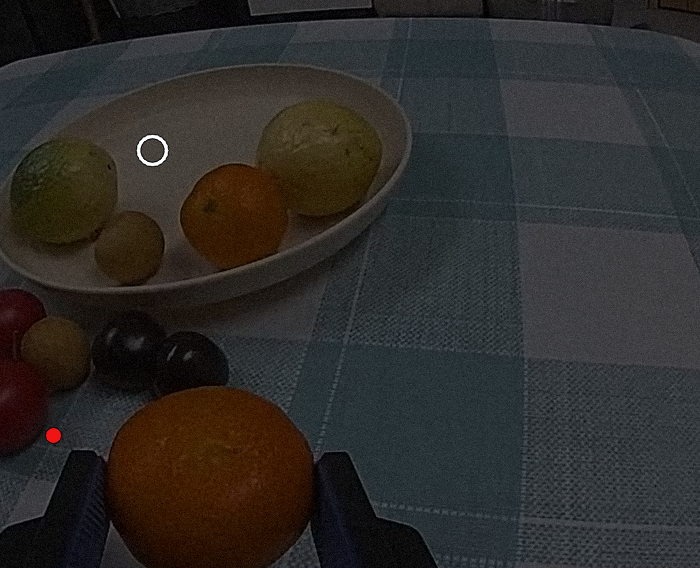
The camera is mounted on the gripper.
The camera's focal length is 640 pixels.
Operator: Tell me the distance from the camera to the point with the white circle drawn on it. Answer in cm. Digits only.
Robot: 32
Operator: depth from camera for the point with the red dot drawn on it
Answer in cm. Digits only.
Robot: 19
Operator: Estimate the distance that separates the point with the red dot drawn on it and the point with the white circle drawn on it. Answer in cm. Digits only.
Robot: 18
